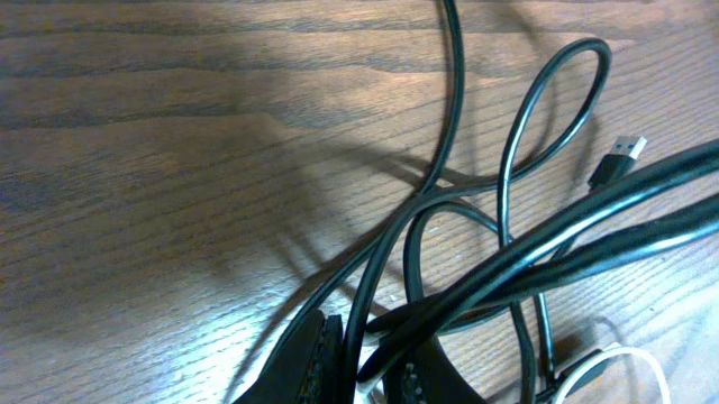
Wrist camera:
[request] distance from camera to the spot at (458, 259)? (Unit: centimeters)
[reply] About 16.2 centimeters.
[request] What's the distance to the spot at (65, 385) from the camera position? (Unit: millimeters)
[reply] The depth is 107 millimeters.
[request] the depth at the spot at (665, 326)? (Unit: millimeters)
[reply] 225 millimeters, roughly.
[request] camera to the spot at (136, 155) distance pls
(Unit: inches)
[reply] Roughly 4.5 inches.
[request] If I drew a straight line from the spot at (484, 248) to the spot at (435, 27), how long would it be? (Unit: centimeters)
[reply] About 10.0 centimeters apart.
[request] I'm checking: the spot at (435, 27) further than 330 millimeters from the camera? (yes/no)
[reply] No
